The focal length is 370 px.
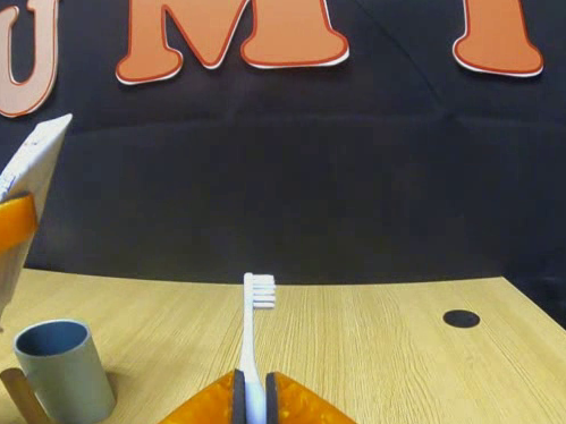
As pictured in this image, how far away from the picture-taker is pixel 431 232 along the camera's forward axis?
528 mm

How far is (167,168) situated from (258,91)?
7.98 inches

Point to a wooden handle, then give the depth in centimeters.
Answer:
(19,400), 19.8 centimeters

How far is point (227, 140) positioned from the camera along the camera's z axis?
1.753ft

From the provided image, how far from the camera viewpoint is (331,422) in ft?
0.329

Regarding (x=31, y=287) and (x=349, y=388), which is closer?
(x=349, y=388)

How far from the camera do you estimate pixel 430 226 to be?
52.4cm

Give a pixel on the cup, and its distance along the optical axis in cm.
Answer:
(66,373), 21.9 cm

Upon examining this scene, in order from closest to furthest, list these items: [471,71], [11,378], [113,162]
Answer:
1. [11,378]
2. [471,71]
3. [113,162]

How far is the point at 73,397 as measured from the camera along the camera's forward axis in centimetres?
22.4

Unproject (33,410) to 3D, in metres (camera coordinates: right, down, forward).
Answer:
(-0.203, 0.190, 0.204)

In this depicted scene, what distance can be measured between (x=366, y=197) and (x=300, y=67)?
235 mm

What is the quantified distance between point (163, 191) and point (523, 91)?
1.982 feet

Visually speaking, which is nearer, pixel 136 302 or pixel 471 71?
pixel 471 71

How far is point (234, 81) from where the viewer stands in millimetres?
504

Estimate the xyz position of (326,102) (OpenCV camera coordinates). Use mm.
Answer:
(63, -176, 493)

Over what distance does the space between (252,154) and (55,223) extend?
45.3cm

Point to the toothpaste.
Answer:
(33, 166)

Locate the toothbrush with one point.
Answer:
[251,366]

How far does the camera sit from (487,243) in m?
0.517

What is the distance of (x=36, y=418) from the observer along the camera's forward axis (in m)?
0.206
